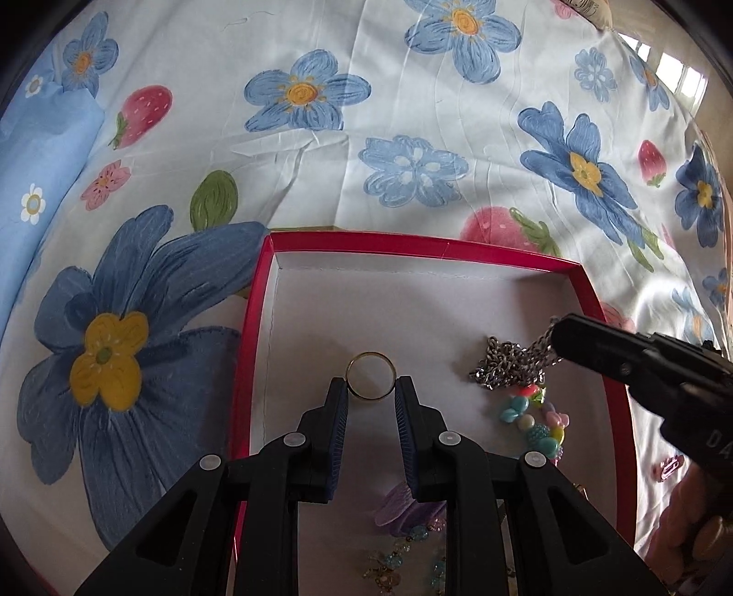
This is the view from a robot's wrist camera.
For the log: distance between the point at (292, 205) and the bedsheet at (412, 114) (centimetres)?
I get 19 cm.
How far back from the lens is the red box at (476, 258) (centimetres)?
Somewhere near 16 cm.
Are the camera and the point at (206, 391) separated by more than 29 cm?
no
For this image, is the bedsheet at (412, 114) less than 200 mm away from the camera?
no
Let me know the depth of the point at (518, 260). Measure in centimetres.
16 cm from the camera.
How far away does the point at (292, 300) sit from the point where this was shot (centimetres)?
14 cm or so.
